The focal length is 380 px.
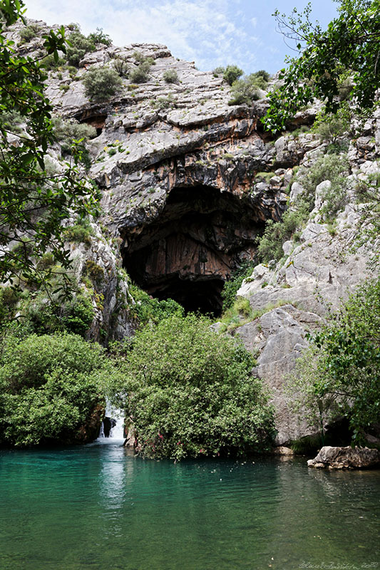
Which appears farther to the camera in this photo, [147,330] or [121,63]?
[121,63]

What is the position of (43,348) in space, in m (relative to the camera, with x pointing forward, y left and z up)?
(20.61, 7.97, -3.44)

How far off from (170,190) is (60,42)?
36.9 m

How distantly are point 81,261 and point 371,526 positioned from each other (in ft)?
84.0

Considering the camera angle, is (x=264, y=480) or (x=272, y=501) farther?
(x=264, y=480)

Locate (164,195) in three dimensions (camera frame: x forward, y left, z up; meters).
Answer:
(38.84, 2.64, 9.20)

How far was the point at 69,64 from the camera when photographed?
5800cm

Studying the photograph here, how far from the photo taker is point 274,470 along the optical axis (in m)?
12.5

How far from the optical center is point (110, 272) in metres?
31.1

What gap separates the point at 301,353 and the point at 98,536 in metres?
13.1

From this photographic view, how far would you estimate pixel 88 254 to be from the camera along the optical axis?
2930 centimetres

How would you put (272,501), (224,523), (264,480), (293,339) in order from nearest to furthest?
1. (224,523)
2. (272,501)
3. (264,480)
4. (293,339)

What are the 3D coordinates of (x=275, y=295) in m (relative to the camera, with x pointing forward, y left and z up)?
(21.56, -4.88, -0.59)

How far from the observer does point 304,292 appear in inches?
806

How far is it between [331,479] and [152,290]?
123ft

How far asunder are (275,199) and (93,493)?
32577 mm

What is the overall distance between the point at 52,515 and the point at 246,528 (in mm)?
3813

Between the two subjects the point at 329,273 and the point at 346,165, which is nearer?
the point at 329,273

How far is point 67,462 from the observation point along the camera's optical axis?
14.4 metres

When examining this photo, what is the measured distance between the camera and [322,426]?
1502cm

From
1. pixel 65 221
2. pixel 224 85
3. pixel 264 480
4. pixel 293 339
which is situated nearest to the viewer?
pixel 264 480

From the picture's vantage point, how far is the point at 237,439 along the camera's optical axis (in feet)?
47.9

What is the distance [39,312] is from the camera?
2469cm
